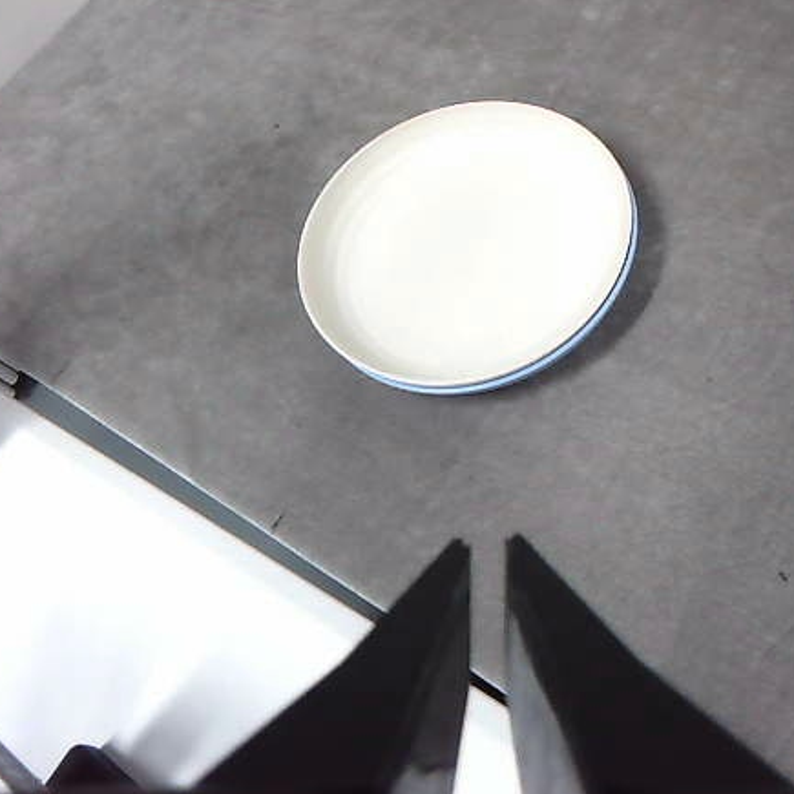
In reality, the white plate at (466, 247) is 7.8 inches wide.
